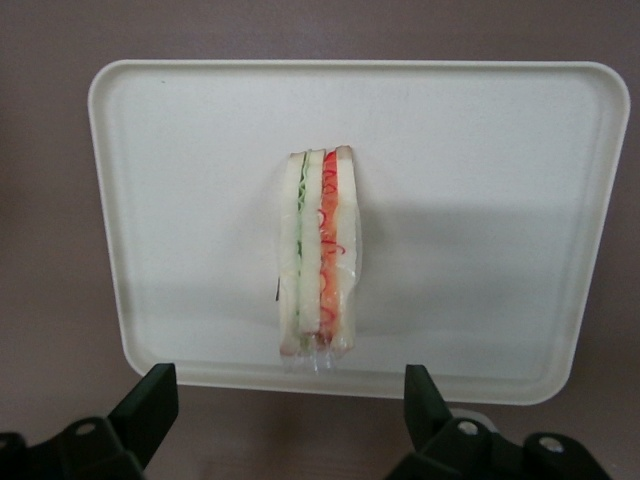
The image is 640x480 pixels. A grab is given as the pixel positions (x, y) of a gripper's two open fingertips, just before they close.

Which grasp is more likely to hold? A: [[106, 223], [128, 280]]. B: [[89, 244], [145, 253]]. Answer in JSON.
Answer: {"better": "B", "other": "too_narrow"}

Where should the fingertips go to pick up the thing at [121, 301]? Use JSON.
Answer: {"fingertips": [[100, 233], [130, 234]]}

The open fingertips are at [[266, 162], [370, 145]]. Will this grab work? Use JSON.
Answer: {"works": false, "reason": "slips"}

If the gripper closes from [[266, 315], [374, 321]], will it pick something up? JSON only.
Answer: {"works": true}

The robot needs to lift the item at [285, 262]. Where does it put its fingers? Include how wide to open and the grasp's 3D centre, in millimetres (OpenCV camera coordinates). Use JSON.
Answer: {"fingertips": [[262, 281], [377, 269]], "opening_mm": 73, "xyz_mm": [-2, 19, 245]}

